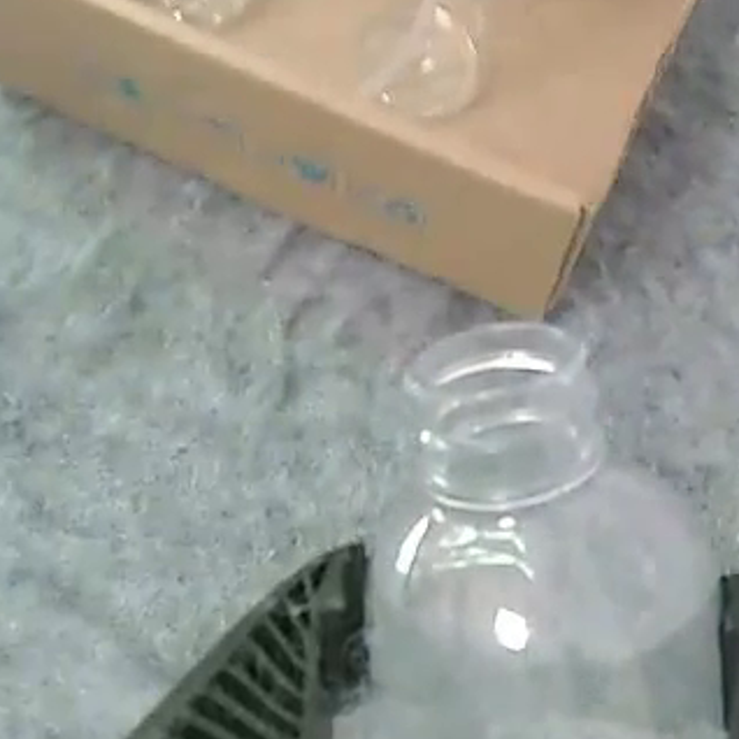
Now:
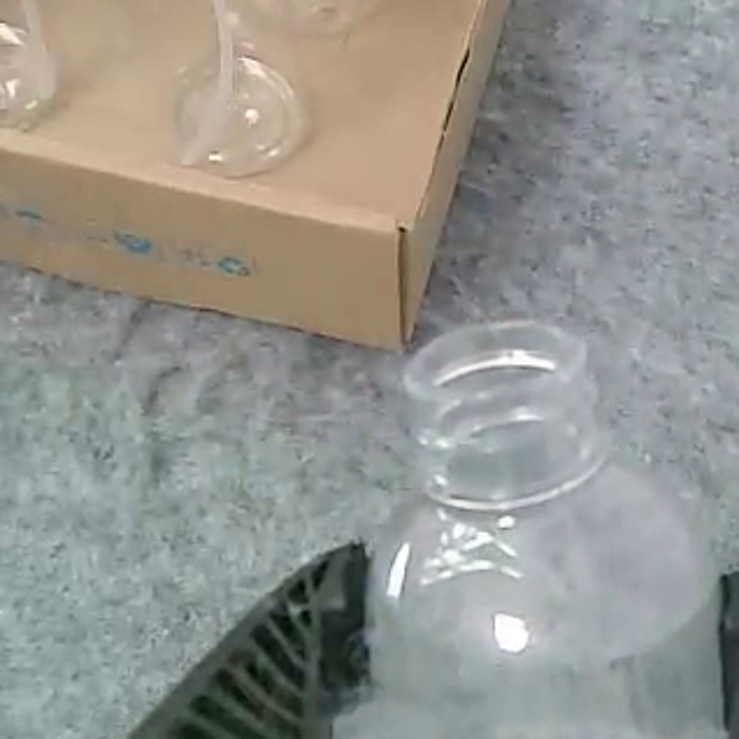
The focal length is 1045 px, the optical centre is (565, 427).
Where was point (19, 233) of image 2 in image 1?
[199, 139]
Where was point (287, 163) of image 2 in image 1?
[459, 117]
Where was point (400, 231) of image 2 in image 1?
[582, 210]
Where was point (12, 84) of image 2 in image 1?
out of view
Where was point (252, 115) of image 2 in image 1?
[428, 62]
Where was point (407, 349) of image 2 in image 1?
[543, 322]
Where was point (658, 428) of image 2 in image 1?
out of view
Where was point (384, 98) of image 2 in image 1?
[557, 70]
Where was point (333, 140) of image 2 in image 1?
[502, 103]
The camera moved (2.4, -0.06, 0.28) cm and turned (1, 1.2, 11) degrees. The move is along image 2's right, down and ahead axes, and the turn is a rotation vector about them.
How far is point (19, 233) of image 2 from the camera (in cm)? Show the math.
Same point in image 1: (199, 139)
Lens distortion: small
Corrected for the turn = (199, 139) rotated by (-1, -1.2, -11) degrees = (129, 234)
Parallax in x = 129 - 19 = 110 px
Pixels from centre = 129 - 565 = -436 px
Depth = (focal length * move right - pixels from centre * move ahead) / parallax = (1045 * 2.4 - (-436) * 0.28) / 110 = (2508 - (-122.08)) / 110 = 2630.08 / 110 = 23.9 cm
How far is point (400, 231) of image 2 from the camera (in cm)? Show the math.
Same point in image 1: (582, 210)
Lens distortion: small
Corrected for the turn = (582, 210) rotated by (-1, -1.2, -11) degrees = (520, 232)
Parallax in x = 520 - 400 = 120 px
Pixels from centre = 520 - 565 = -45 px
Depth = (focal length * move right - pixels from centre * move ahead) / parallax = (1045 * 2.4 - (-45) * 0.28) / 120 = (2508 - (-12.6)) / 120 = 2520.6 / 120 = 21.0 cm
